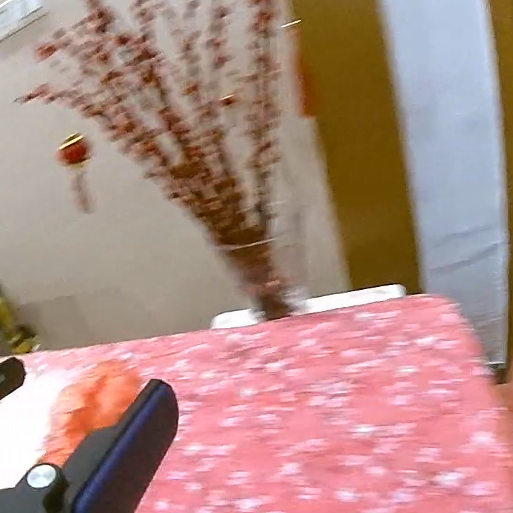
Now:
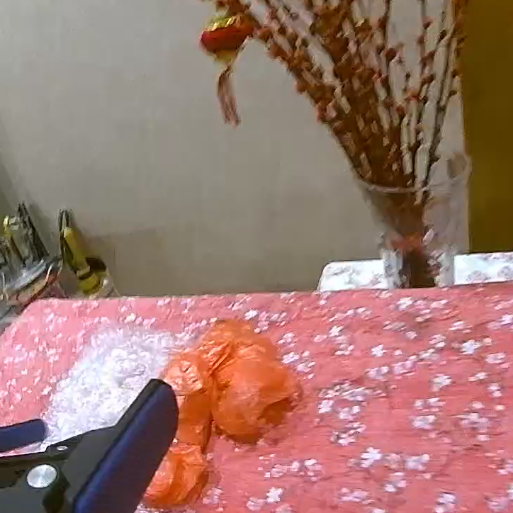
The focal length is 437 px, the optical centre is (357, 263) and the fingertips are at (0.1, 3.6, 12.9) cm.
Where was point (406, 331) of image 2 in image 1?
[231, 358]
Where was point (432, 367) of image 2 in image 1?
[244, 383]
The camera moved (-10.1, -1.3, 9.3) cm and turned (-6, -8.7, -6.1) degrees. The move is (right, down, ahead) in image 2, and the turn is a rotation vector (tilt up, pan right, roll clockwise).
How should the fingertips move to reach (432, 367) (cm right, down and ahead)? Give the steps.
Match in image 1: (244, 383)
Lens distortion: too large to triangulate
Depth by eye ≈ 28.5 cm
Right of the camera ≈ 5.0 cm
Down from the camera ≈ 7.0 cm
From the fingertips = (right, down, depth) - fingertips = (5.0, 7.0, 28.5) - (0.1, 3.6, 12.9) = (4.9, 3.4, 15.6) cm
Between the fingers? no
